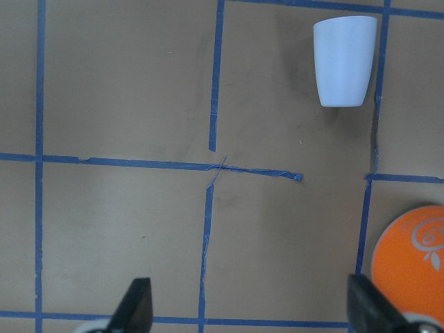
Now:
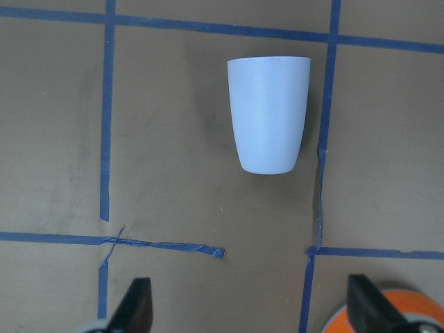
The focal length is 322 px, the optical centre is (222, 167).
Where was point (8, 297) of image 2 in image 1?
[136, 213]
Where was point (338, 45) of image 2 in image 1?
[390, 16]
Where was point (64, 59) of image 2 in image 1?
[187, 26]
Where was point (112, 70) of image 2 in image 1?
[221, 35]
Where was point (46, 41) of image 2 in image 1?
[174, 13]
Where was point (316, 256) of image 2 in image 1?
[372, 181]
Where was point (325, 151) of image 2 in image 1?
[380, 97]
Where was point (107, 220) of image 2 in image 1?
[214, 150]
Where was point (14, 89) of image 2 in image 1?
[148, 49]
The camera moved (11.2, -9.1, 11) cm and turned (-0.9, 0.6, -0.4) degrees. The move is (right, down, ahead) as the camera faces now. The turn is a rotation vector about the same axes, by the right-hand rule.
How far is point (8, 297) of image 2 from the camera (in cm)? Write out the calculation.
Same point in image 1: (136, 213)
Lens distortion: small
With the camera's turn undone = (136, 213) rotated by (0.9, -0.6, 0.4) degrees = (132, 207)
Disparity in x = 132 − 8 = 124 px
Pixels from centre = 132 − 222 = -90 px
Depth = (focal length × move right − pixels from centre × move ahead) ÷ disparity = (322 × 11.2 − (-90) × 11) ÷ 124 = (3606.4 − (-990)) ÷ 124 = 4596.4 ÷ 124 = 37.1 cm
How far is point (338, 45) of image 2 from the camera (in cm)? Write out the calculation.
Same point in image 1: (390, 16)
Lens distortion: small
With the camera's turn undone = (390, 16) rotated by (0.9, -0.6, 0.4) degrees = (388, 12)
Disparity in x = 388 − 338 = 50 px
Pixels from centre = 388 − 222 = 166 px
Depth = (focal length × move right − pixels from centre × move ahead) ÷ disparity = (322 × 11.2 − 166 × 11) ÷ 50 = (3606.4 − 1826) ÷ 50 = 1780.4 ÷ 50 = 35.6 cm
